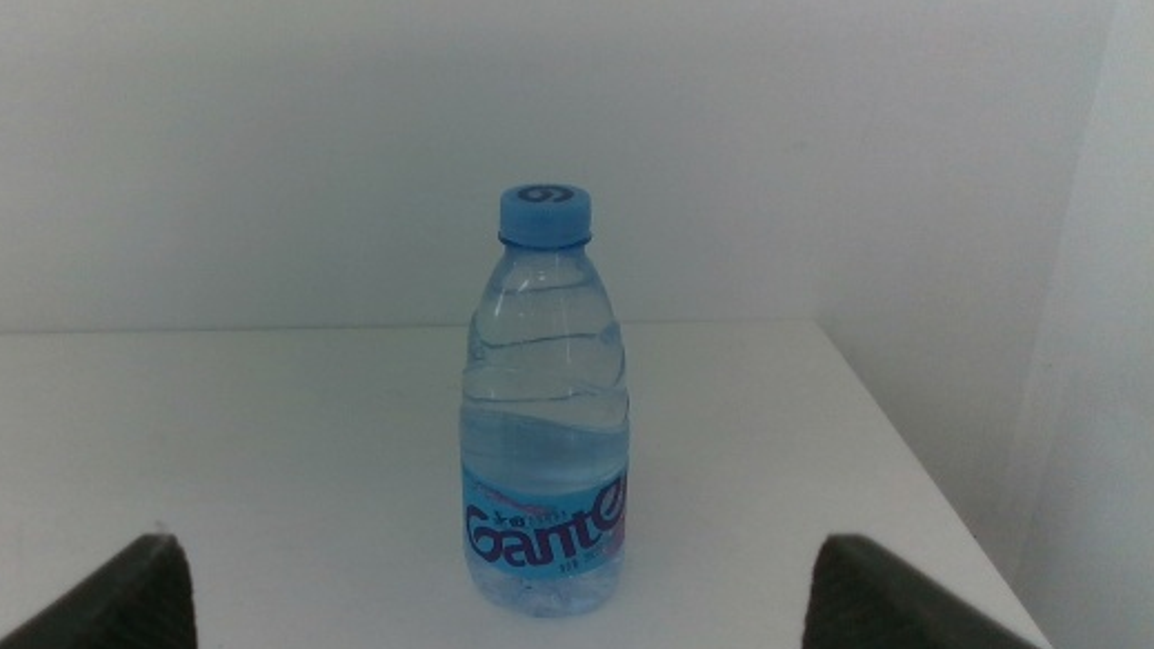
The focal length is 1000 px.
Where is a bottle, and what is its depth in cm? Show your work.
Pixel: (543, 376)
Opposite edges: (544, 185), (544, 614)
Apparent span = 614 - 185 = 429 px
Actual span ≈ 16.3 cm
Distance from the camera = focal length × actual span / apparent span = 1000 × 16.3 / 429 = 38.0 cm
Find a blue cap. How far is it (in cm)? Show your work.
Pixel: (543, 207)
Opposite edges: (501, 216), (590, 216)
Apparent span = 590 - 501 = 89 px
Actual span ≈ 3.0 cm
Distance from the camera = focal length × actual span / apparent span = 1000 × 3.0 / 89 = 33.7 cm
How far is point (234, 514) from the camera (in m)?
0.464
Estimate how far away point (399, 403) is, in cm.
56.4
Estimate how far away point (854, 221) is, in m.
0.623
